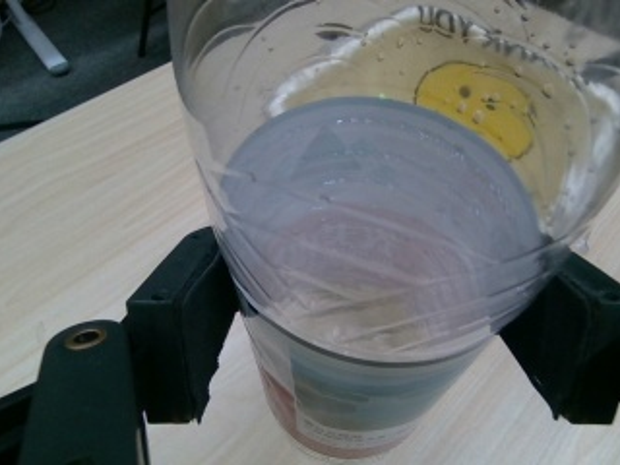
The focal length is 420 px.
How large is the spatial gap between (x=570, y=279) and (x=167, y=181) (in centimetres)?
36.7

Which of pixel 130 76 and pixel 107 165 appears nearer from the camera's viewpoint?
pixel 107 165

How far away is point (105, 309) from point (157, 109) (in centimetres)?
22.8

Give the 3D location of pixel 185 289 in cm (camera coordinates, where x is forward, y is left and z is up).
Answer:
(7.5, 2.2, -1.0)

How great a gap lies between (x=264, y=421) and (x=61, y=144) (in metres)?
0.336

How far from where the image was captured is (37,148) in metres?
0.420

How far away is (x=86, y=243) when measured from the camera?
35.5 cm

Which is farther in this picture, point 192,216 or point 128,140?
point 128,140

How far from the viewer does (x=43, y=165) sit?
0.407 m

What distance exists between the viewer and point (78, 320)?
0.315 meters

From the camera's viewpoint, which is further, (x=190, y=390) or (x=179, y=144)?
(x=179, y=144)

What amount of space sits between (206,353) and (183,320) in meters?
0.013

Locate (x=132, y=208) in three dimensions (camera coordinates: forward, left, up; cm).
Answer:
(37.4, 15.4, 2.1)

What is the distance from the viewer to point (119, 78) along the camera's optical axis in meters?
1.497

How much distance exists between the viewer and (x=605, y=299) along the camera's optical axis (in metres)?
0.068

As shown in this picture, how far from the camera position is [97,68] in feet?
5.027

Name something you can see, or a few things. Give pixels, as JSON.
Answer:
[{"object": "bottle", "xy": [374, 241]}]

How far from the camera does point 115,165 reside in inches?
15.89
